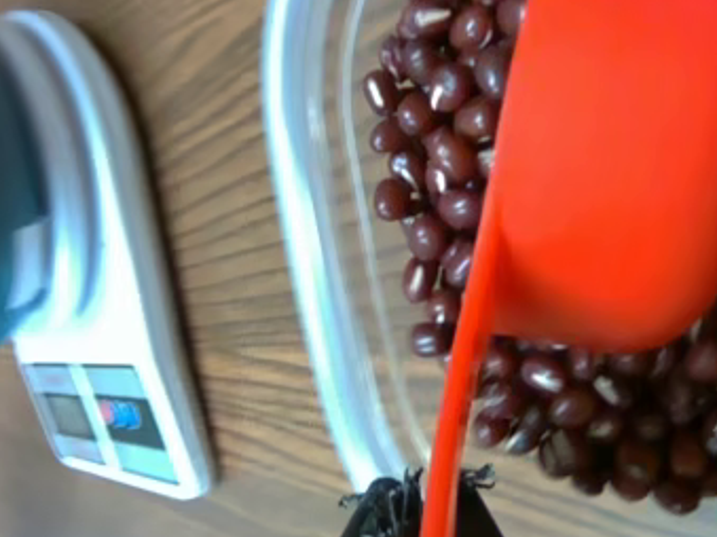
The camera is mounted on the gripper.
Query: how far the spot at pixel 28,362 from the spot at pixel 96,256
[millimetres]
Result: 129 millimetres
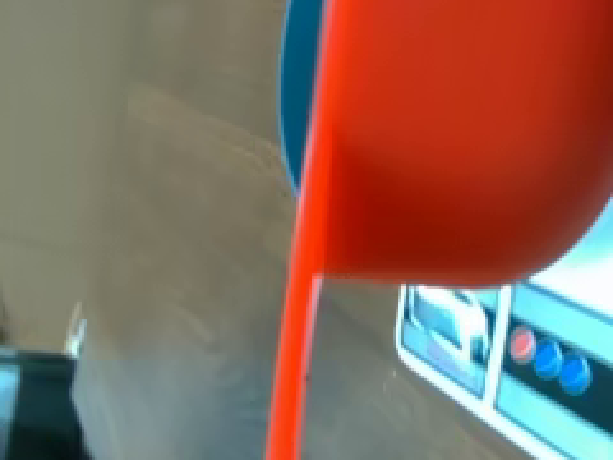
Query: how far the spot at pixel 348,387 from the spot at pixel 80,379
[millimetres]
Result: 668 millimetres
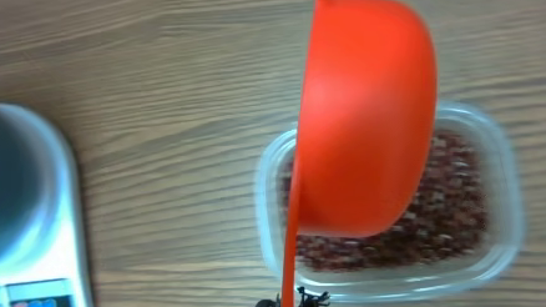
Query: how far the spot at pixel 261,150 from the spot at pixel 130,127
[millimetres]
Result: 122 millimetres
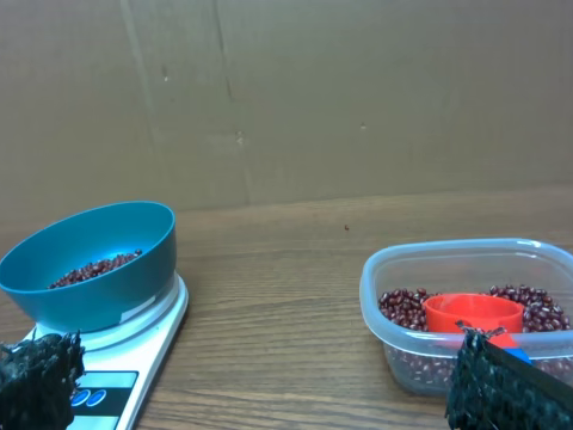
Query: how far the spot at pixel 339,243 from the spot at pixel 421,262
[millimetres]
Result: 173 millimetres
